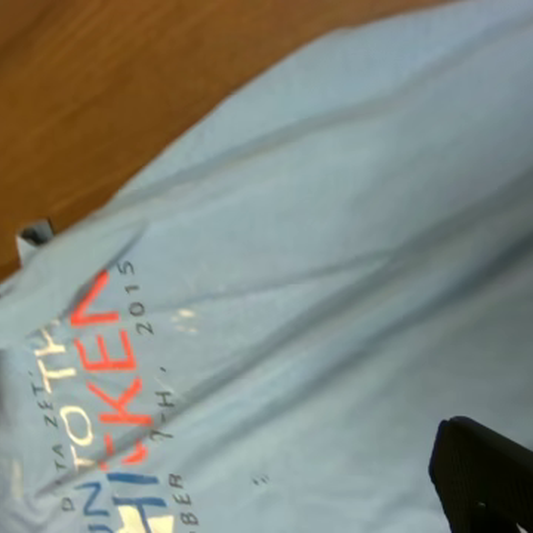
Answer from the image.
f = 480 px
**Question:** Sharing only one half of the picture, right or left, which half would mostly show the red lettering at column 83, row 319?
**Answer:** left

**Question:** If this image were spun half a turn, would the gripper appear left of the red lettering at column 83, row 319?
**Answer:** yes

